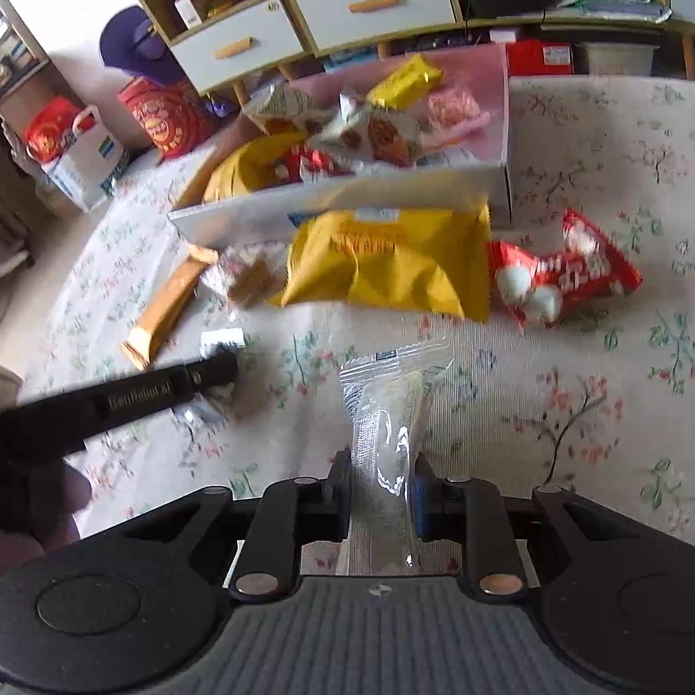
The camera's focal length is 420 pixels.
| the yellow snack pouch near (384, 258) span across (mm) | 49 |
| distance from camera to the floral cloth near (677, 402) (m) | 0.15 |
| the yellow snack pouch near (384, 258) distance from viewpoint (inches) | 8 |
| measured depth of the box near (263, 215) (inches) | 10 |
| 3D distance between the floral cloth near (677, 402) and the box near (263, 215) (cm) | 26 |
